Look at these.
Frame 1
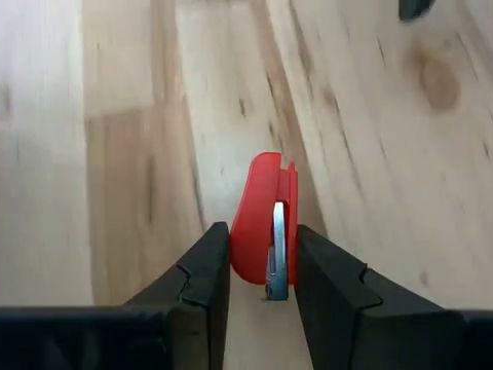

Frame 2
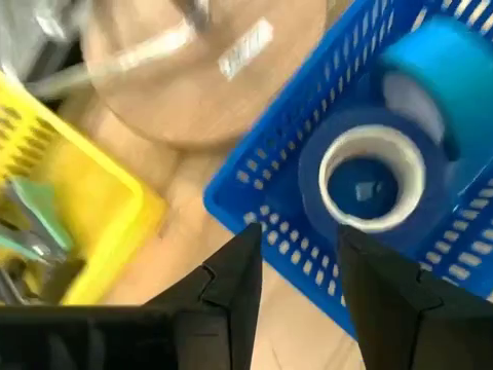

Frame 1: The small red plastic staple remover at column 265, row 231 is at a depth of 95 mm.
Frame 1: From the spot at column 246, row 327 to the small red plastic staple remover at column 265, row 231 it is 41 mm.
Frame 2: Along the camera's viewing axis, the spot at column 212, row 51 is 172 mm out.
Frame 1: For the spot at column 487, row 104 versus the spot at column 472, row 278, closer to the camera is the spot at column 472, row 278.
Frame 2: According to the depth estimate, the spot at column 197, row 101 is 173 mm from the camera.
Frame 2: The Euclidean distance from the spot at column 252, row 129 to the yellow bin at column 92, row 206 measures 132 mm.
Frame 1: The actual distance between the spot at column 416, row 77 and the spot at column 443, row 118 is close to 22 mm.
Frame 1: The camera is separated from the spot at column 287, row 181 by 103 mm.
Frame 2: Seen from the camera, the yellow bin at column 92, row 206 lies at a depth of 219 mm.
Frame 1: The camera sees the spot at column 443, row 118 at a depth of 145 mm.
